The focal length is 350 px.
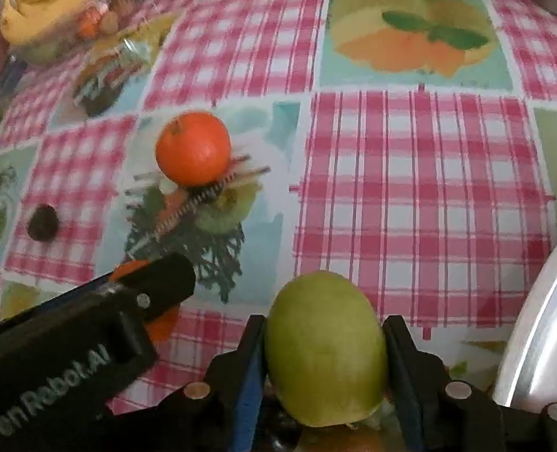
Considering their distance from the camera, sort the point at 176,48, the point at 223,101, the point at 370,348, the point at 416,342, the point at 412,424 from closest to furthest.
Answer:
the point at 412,424 < the point at 370,348 < the point at 416,342 < the point at 223,101 < the point at 176,48

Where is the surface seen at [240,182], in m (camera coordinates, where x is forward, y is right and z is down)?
(0.183, -0.020, -0.023)

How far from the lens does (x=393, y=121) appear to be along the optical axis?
6.68 inches

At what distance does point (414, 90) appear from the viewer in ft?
0.564

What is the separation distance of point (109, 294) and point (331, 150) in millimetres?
135

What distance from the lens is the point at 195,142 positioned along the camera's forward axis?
163 millimetres

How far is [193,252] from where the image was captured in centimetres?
17.7

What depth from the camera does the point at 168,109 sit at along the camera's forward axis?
0.220 meters

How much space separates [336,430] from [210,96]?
197 millimetres

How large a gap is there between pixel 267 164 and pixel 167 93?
10.5 centimetres

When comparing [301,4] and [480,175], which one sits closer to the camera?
[480,175]

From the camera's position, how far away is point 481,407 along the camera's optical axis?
0.062m

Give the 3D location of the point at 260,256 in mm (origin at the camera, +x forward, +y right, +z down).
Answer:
(165, -9, 14)

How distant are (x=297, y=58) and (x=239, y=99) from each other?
4.4cm

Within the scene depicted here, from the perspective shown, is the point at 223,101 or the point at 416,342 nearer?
the point at 416,342

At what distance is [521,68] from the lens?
0.158 meters

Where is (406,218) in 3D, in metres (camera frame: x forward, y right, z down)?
(0.151, 0.057, -0.004)

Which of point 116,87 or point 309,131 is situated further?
point 116,87

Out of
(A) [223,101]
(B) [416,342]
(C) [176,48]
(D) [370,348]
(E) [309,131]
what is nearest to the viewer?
(D) [370,348]

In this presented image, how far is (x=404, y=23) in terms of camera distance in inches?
7.51

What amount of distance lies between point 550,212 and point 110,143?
0.274 metres

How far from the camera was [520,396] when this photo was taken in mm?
99

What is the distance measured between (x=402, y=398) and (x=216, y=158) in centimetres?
13.5
